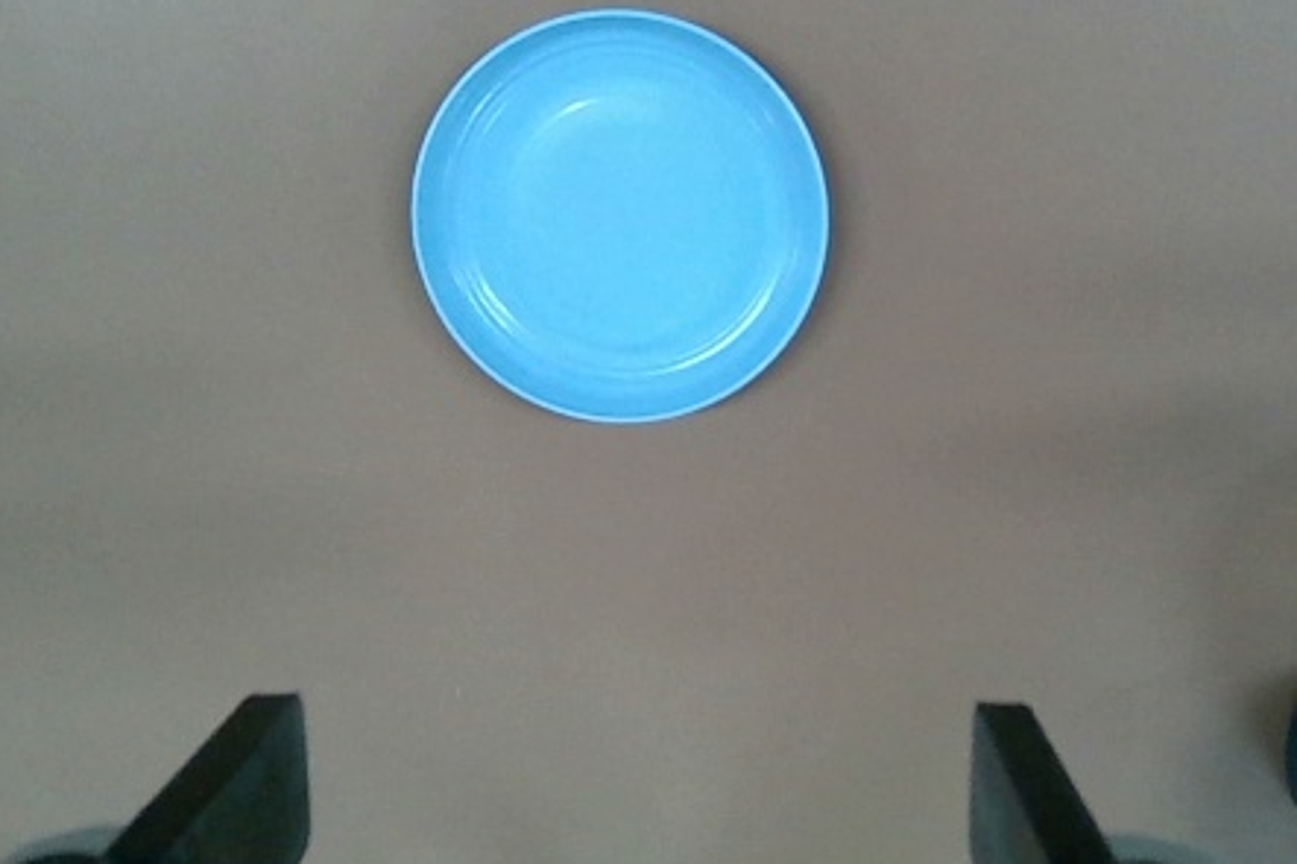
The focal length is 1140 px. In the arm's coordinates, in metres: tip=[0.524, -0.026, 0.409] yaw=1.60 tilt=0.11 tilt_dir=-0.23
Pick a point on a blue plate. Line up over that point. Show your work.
Blue plate: at (616, 194)
Going straight down, the gripper lands at: (716, 262)
Gap right in the image ≈ -0.048 m
Gap up in the image ≈ 0.033 m
Image right, in the arm's axes = (cos(yaw), sin(yaw)) = (cos(1.60), sin(1.60)) = (-0.029, 1.000)
Image up, in the arm's axes = (-sin(yaw), cos(yaw)) = (-1.000, -0.029)
Move = gap right × image right + gap up × image up = -0.048 × (-0.029, 1.000) + 0.033 × (-1.000, -0.029) = (-0.032, -0.049) m
Goal = tip + move = (0.524, -0.026) + (-0.032, -0.049) = (0.492, -0.075) m
Distance to move = √((-0.032)² + (-0.049)²) = 0.059 m
Lined up already (within 0.02 m)? 0.059 ≥ 0.02, so no
